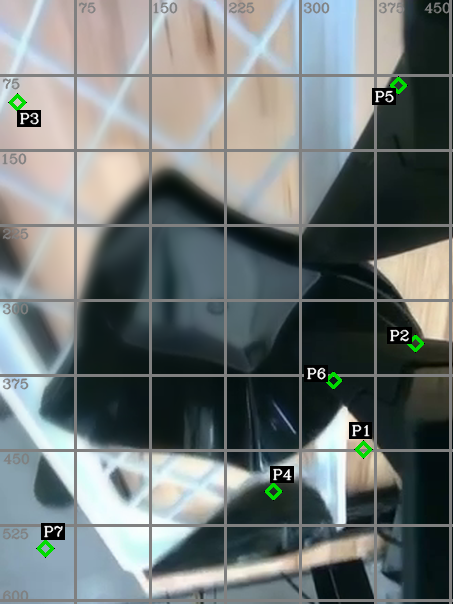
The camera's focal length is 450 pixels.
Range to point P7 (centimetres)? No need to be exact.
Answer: roughly 188 centimetres
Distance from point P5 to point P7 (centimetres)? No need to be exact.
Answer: roughly 229 centimetres
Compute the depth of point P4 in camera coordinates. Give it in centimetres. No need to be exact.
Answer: roughly 24 centimetres
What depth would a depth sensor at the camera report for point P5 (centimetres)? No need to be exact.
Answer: roughly 6 centimetres
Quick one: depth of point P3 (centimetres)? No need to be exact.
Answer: roughly 27 centimetres
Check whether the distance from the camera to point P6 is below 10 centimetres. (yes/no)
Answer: yes
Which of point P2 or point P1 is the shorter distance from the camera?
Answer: point P2
